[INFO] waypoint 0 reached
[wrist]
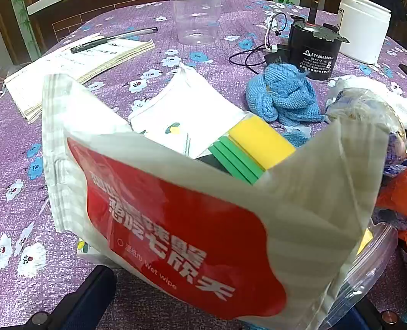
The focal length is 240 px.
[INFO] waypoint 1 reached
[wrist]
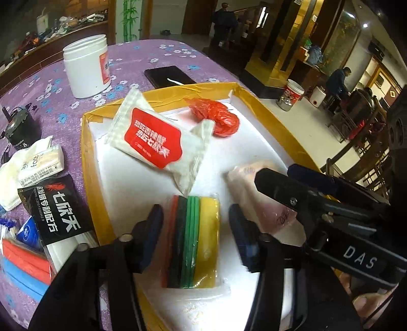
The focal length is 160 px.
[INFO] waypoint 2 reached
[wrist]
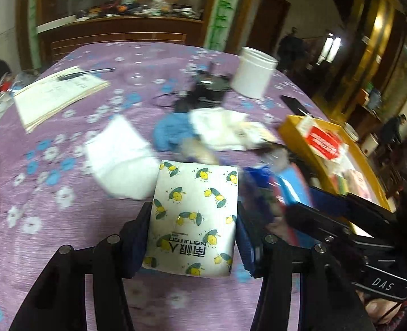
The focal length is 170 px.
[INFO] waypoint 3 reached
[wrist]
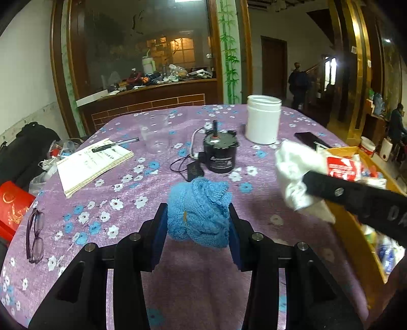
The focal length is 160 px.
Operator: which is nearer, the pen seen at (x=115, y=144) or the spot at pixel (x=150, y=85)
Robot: The pen seen at (x=115, y=144)
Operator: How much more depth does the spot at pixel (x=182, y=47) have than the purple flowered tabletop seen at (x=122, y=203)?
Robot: 79.2 cm
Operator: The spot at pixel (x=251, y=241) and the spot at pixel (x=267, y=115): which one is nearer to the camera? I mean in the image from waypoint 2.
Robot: The spot at pixel (x=251, y=241)
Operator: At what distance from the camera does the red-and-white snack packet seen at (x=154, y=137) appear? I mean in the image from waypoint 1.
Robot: 14.4 cm
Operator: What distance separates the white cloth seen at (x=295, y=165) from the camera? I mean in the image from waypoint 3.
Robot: 12.1 cm
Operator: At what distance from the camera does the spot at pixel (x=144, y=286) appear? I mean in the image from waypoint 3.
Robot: 12.5 cm
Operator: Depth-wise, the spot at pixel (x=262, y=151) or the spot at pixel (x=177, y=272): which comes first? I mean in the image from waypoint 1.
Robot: The spot at pixel (x=177, y=272)
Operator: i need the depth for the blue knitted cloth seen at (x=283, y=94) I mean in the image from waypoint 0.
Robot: 16.0 cm
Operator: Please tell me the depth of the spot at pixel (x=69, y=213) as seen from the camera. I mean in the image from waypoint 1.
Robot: 9.3 cm
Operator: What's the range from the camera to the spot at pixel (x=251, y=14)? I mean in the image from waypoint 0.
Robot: 39.9 cm
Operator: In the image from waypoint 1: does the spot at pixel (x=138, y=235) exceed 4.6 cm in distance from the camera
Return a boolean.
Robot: True
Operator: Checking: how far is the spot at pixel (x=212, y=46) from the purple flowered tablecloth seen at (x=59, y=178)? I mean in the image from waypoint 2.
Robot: 141.6 cm
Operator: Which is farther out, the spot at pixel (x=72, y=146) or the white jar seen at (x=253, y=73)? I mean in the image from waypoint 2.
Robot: The white jar seen at (x=253, y=73)
